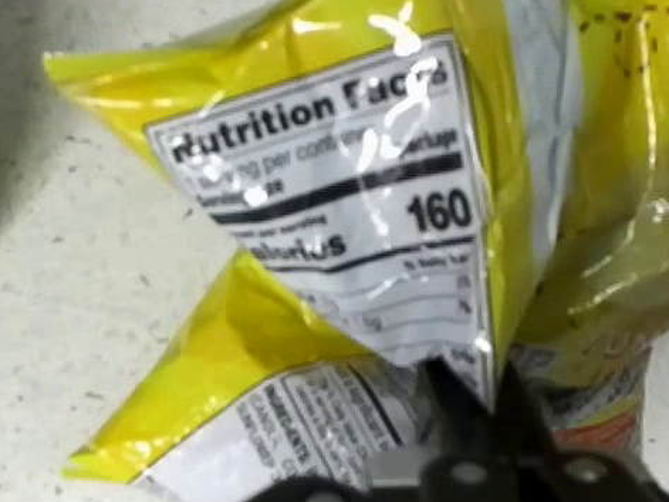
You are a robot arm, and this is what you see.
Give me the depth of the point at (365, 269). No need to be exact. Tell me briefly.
Estimated at 6 in.
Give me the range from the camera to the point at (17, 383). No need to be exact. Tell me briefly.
11 in, roughly.
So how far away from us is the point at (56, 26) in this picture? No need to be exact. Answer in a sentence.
I'd say 10 in.
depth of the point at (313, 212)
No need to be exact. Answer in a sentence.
The camera is 6 in from the point at (313, 212).
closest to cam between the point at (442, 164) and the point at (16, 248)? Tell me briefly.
The point at (442, 164).
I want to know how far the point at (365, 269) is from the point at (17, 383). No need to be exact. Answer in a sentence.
The distance is about 6 in.
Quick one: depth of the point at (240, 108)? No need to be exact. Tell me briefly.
6 in or so.
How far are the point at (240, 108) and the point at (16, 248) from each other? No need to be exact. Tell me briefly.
Close to 5 in.
